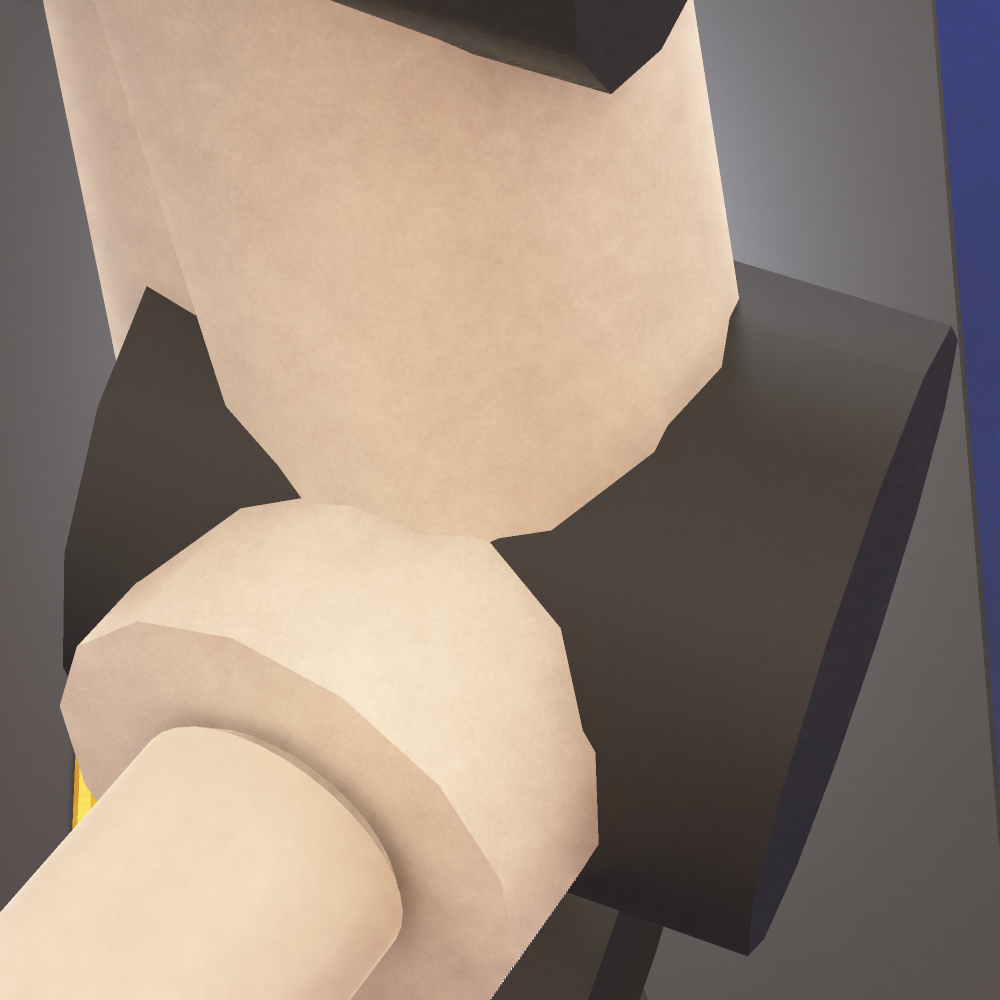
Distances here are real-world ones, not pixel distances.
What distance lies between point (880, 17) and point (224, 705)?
0.688 metres

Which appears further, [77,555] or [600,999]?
[600,999]

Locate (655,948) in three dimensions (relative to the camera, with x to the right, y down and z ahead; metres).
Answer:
(0.039, 0.113, 0.689)

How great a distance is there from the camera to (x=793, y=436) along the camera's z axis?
1.288ft

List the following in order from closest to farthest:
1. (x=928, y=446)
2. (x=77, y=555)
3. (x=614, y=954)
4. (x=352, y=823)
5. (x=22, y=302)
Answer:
(x=352, y=823)
(x=77, y=555)
(x=928, y=446)
(x=614, y=954)
(x=22, y=302)

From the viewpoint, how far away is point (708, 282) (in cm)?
39.0

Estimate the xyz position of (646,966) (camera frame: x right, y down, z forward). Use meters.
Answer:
(0.036, 0.116, 0.682)

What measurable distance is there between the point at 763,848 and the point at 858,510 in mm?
51

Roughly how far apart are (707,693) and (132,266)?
10.6cm

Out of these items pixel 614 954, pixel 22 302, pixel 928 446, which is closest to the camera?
pixel 928 446

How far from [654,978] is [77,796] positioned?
0.175 m

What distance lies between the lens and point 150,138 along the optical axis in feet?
1.206

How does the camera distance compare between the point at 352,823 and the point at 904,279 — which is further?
the point at 904,279

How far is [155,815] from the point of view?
1.238ft

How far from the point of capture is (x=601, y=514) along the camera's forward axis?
391 millimetres

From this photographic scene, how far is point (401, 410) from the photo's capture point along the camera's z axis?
0.376 metres

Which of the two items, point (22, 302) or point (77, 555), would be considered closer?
point (77, 555)

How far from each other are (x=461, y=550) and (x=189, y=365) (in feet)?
0.167

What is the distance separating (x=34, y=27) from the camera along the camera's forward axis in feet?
3.296

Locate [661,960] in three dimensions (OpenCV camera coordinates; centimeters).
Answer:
(4.6, 13.0, 77.4)

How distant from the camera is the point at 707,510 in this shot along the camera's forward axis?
1.277 ft

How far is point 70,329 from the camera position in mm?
914

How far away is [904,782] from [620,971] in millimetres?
205
